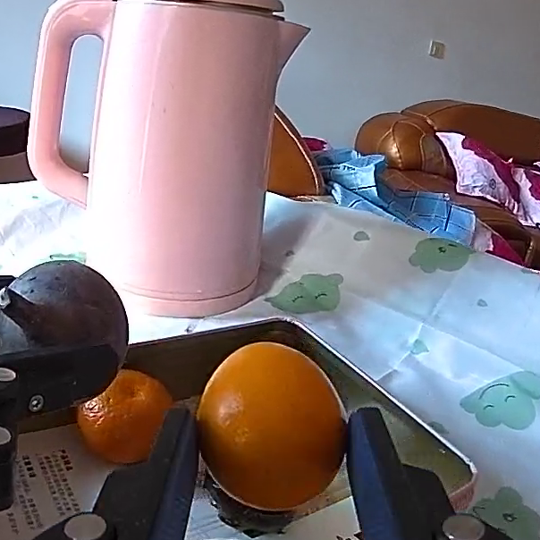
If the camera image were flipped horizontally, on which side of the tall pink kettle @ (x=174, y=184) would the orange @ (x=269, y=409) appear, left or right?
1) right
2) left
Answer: 2
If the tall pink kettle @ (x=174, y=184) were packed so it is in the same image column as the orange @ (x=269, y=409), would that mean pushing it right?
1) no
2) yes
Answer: 2
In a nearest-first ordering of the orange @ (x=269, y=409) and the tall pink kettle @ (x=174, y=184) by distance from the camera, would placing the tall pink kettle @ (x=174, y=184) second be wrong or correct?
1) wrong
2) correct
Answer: 2
